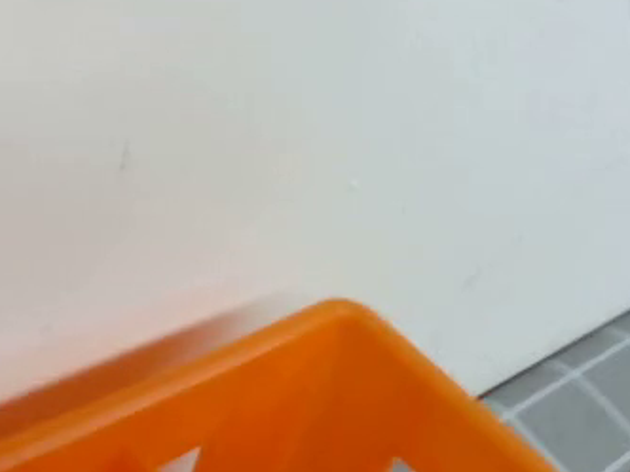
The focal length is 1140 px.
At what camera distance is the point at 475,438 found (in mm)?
269

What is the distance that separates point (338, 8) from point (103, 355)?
0.313 feet

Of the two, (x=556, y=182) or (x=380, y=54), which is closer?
(x=380, y=54)

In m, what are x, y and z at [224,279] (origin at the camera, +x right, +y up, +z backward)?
(-0.022, -0.011, -0.281)

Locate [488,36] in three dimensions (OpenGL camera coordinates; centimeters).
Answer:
(4.6, 5.3, -30.4)

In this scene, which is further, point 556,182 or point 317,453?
point 556,182

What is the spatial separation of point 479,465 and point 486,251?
0.454 feet

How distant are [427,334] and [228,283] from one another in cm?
13.8

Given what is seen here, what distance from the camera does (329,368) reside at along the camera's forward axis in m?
0.285

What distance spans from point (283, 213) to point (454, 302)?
137 millimetres

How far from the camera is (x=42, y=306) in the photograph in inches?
9.33

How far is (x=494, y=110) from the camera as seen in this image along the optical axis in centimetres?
33.1

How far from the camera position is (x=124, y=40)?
210 mm

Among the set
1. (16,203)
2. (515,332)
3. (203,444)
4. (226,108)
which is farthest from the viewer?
(515,332)

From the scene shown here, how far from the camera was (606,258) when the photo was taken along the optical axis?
0.493 m

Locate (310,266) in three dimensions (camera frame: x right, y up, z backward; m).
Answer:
(-0.001, -0.008, -0.308)

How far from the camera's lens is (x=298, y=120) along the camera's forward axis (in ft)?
0.866

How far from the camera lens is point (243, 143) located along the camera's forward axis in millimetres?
254

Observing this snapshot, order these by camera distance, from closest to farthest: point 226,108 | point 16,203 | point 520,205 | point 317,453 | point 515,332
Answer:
1. point 16,203
2. point 226,108
3. point 317,453
4. point 520,205
5. point 515,332

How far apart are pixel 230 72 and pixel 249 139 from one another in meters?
0.022

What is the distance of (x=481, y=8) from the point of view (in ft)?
0.960

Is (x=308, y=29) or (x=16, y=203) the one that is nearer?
(x=16, y=203)

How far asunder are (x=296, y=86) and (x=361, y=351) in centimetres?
6.9
